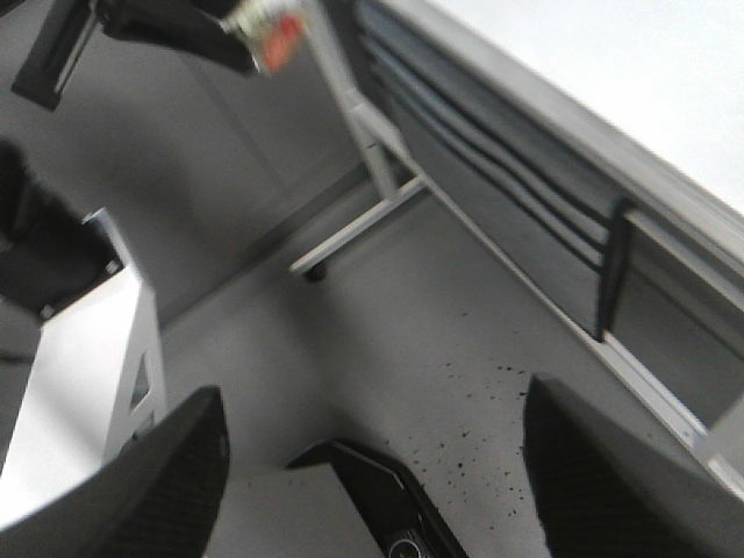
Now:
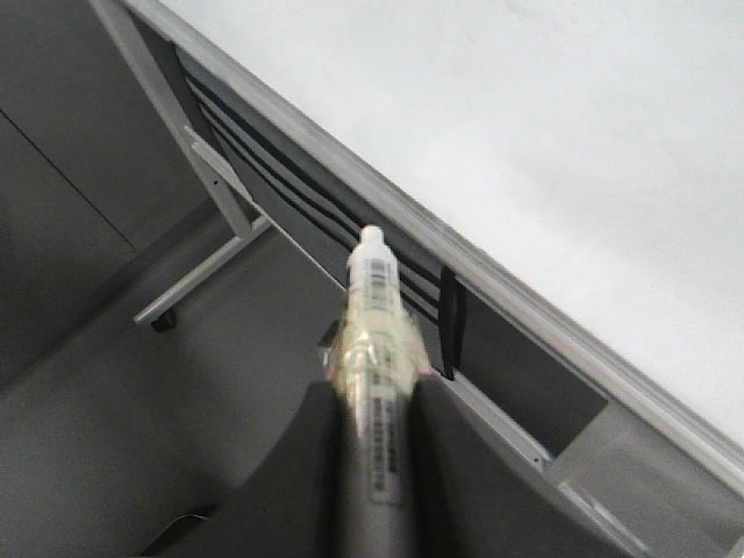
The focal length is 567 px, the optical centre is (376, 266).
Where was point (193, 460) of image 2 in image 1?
[332, 401]
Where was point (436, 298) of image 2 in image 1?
[601, 241]
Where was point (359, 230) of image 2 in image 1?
[523, 171]
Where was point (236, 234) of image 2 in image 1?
[385, 197]
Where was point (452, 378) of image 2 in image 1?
[603, 340]
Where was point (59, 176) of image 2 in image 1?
[241, 131]
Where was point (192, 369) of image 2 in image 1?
[336, 319]
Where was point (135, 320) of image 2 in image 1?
[290, 269]
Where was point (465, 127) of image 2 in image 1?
[665, 38]
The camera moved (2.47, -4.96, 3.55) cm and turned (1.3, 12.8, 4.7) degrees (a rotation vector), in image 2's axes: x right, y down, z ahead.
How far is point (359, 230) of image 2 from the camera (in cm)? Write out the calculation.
In image 1: (523, 171)
Lens distortion: small
Without the rotation = (523, 171) rotated by (-1.3, -12.8, -4.7) degrees = (386, 181)
Parallax in y = 181 − 230 = -49 px
Pixels from centre = 181 − 266 = -85 px
Depth = (focal length × move down − pixels from centre × move ahead) ÷ parallax = (567 × (-4.96) − (-85) × 3.55) ÷ (-49) = (-2812.32 − (-301.75)) ÷ (-49) = -2510.57 ÷ (-49) = 51.2 cm
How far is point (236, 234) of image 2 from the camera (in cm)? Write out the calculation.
In image 1: (385, 197)
Lens distortion: small
Without the rotation = (385, 197) rotated by (-1.3, -12.8, -4.7) degrees = (252, 213)
Parallax in y = 213 − 234 = -21 px
Pixels from centre = 213 − 266 = -53 px
Depth = (focal length × move down − pixels from centre × move ahead) ÷ parallax = (567 × (-4.96) − (-53) × 3.55) ÷ (-21) = (-2812.32 − (-188.15)) ÷ (-21) = -2624.17 ÷ (-21) = 125.0 cm
